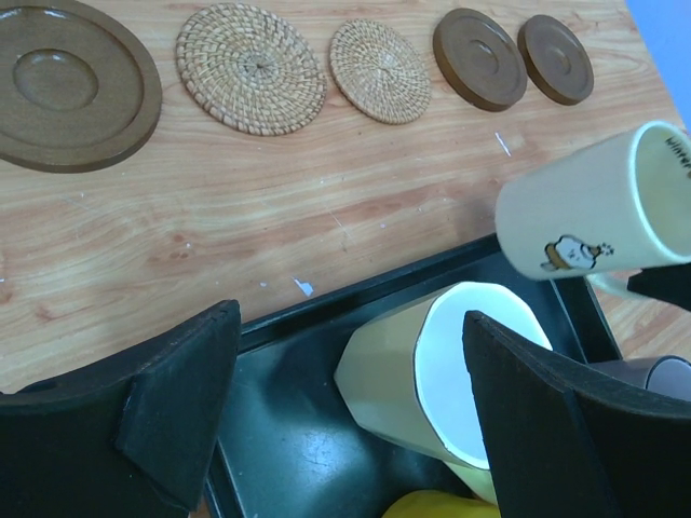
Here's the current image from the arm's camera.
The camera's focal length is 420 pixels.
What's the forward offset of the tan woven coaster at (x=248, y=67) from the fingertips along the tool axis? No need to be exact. 22 cm
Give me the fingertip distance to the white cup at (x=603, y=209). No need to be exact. 16 cm
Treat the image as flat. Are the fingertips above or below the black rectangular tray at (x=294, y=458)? Above
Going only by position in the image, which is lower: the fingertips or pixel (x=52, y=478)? Pixel (x=52, y=478)
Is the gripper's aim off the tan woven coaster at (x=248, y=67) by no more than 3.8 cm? Nope
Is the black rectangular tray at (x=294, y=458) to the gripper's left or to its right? Left
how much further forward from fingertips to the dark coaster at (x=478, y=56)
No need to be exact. 34 cm
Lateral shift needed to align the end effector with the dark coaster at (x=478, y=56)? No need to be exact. Right: 12 cm
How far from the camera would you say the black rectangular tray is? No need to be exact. 25 cm
